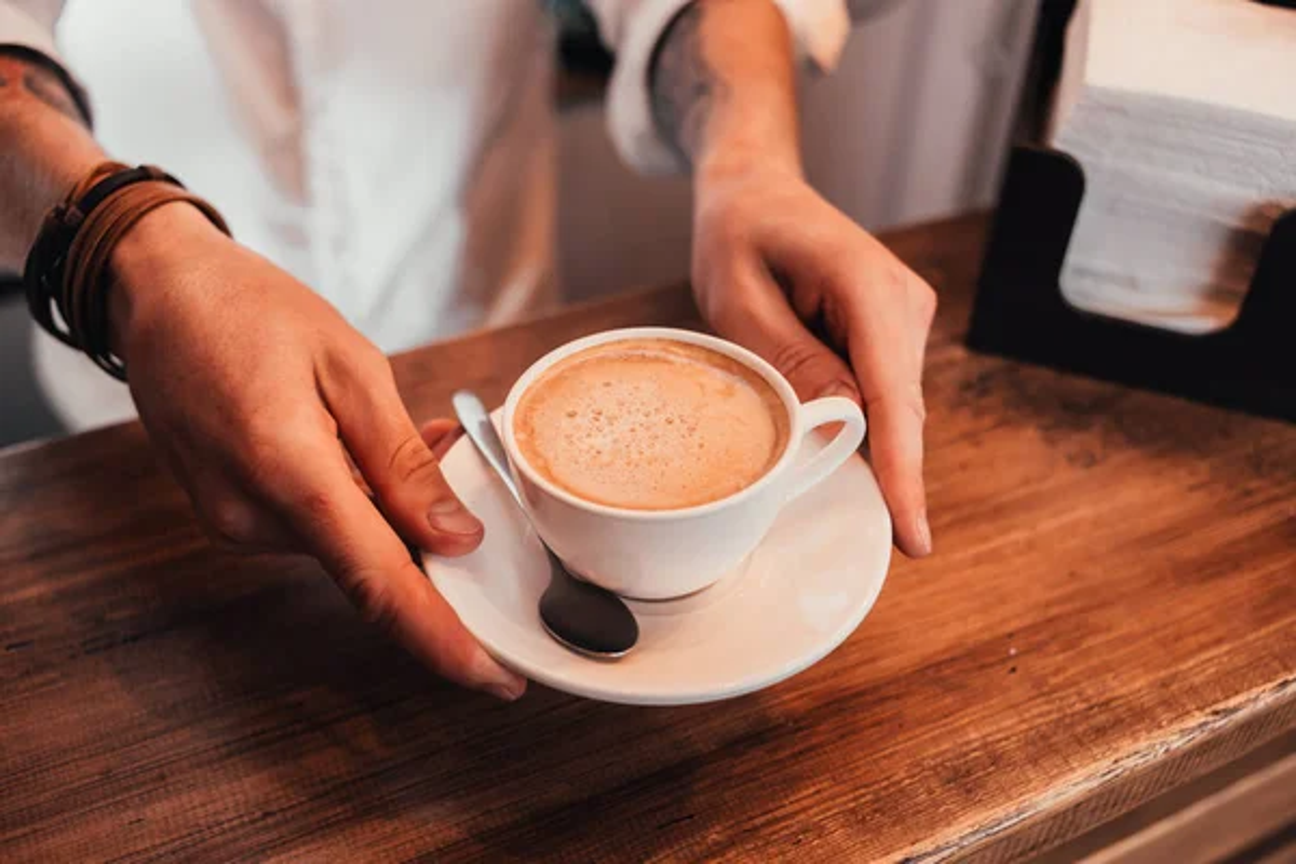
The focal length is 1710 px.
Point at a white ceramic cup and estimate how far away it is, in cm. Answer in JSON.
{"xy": [683, 530], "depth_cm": 52.7}
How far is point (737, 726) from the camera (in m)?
0.578
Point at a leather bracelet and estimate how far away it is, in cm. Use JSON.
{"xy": [89, 251], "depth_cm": 61.5}
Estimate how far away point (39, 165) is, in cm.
65.9
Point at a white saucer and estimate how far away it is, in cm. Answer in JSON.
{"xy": [687, 629], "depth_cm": 55.4}
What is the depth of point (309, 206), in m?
0.866
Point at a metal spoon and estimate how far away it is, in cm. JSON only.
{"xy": [564, 590], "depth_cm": 55.7}
